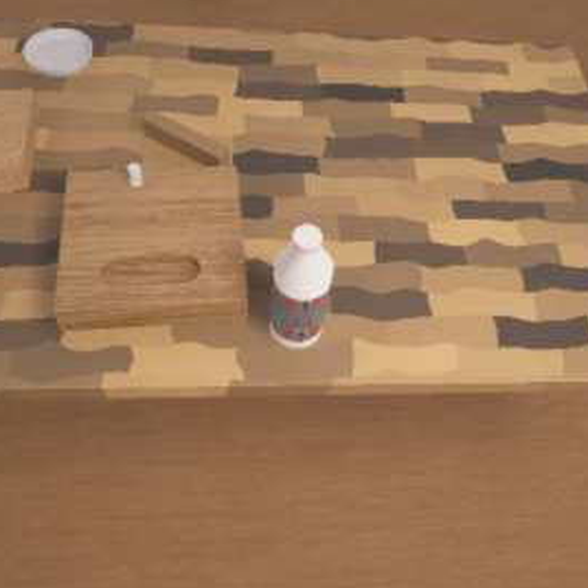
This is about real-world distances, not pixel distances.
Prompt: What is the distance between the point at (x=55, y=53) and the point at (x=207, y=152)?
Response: 33cm

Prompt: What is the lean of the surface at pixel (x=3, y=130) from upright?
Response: 90 degrees

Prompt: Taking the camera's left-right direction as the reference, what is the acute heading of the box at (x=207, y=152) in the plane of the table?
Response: 31 degrees

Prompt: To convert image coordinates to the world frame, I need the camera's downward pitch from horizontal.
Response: 57 degrees

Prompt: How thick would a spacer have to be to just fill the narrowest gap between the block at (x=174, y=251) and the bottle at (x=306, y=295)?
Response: 3cm

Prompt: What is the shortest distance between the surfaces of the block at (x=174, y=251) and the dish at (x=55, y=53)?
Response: 23cm

